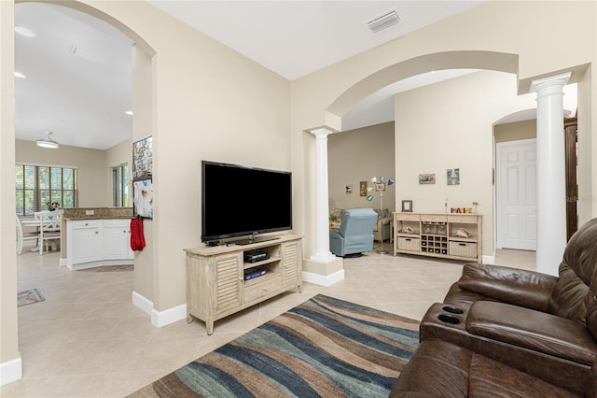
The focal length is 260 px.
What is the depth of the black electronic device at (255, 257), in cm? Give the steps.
Opposite edges: (244, 259), (269, 255)
Physical size ≈ 27.0 cm
Size in pixels = sqrt((269 - 244)^2 + (259 - 255)^2) = 25 px
Depth = focal length * physical size / size in pixels = 260 * 27.0 / 25 = 280.8 cm
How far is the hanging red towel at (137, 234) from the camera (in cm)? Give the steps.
Opposite edges: (134, 217), (138, 251)
Physical size ≈ 35.4 cm
Size in pixels = sqrt((138 - 134)^2 + (251 - 217)^2) = 34 px
Depth = focal length * physical size / size in pixels = 260 * 35.4 / 34 = 270.7 cm
